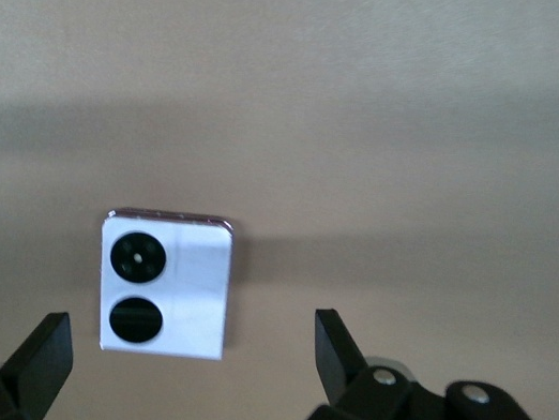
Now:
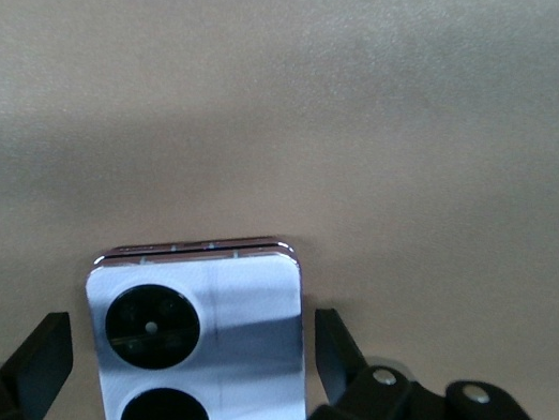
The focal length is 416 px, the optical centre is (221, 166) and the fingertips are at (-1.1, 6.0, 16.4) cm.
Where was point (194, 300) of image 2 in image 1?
[165, 246]
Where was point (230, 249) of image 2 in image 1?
[192, 219]
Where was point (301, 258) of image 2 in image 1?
[236, 233]
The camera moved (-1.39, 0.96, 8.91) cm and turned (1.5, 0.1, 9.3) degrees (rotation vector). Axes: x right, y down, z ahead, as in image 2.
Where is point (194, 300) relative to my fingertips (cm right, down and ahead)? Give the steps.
Same point in image 1: (165, 246)
Lens distortion: small
With the camera's turn undone = (165, 246) rotated by (-1.5, -0.1, -9.3) degrees = (179, 265)
Shift in y = 265 - 300 = -35 px
Pixels from centre = 265 - 166 = 99 px
Depth = (focal length * move down - pixels from centre * move ahead) / shift = (416 * 0.96 - 99 * 8.91) / (-35) = (399.36 - 882.09) / (-35) = -482.73 / (-35) = 13.8 cm
Right of the camera = (x - centre x) * depth / focal length = (194 - 221) * 13.8 / 416 = -0.9 cm
Down from the camera = (y - centre y) * depth / focal length = (300 - 166) * 13.8 / 416 = 4.4 cm
Offset = (right, down, depth) - fingertips = (-0.9, 4.4, 13.8) - (-1.1, 6.0, 16.4) = (0.2, -1.6, -2.6) cm
Between the fingers? maybe
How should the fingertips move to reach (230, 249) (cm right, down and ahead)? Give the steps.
Same point in image 1: (192, 219)
Lens distortion: small
With the camera's turn undone = (192, 219) rotated by (-1.5, -0.1, -9.3) degrees = (201, 234)
Shift in x = 201 - 230 = -29 px
Pixels from centre = 201 - 221 = -20 px
Depth = (focal length * move right - pixels from centre * move ahead) / shift = (416 * (-1.39) - (-20) * 8.91) / (-29) = (-578.24 - (-178.2)) / (-29) = -400.04 / (-29) = 13.8 cm
Right of the camera = (x - centre x) * depth / focal length = (230 - 221) * 13.8 / 416 = 0.3 cm
Down from the camera = (y - centre y) * depth / focal length = (249 - 166) * 13.8 / 416 = 2.8 cm
Offset = (right, down, depth) - fingertips = (0.3, 2.8, 13.8) - (-1.1, 6.0, 16.4) = (1.4, -3.2, -2.6) cm
Between the fingers? no
